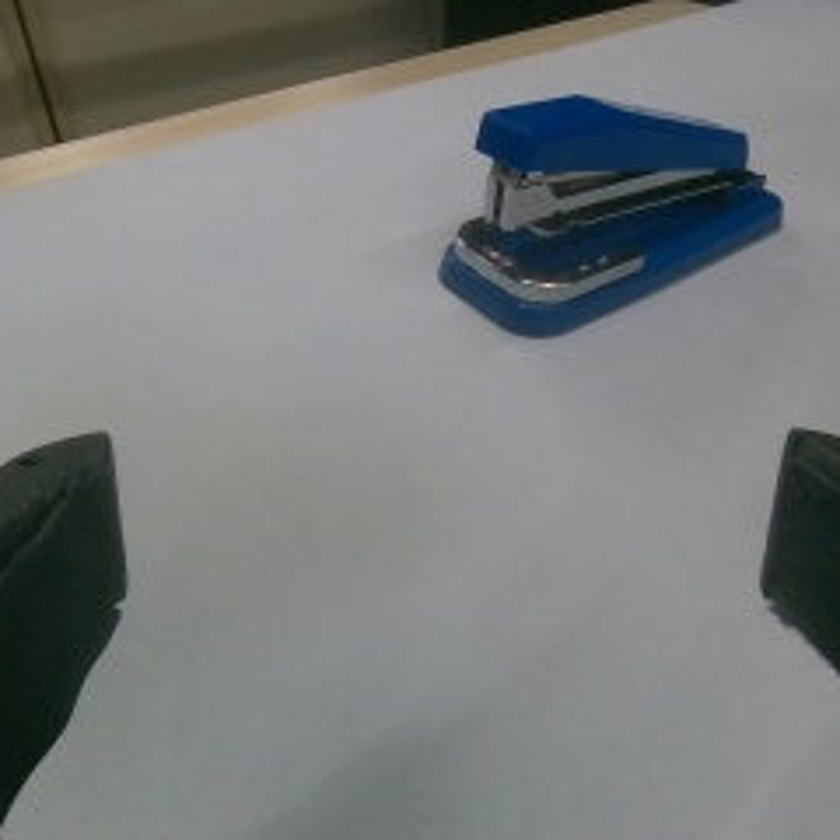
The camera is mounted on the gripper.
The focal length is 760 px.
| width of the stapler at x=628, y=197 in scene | 7 cm. |
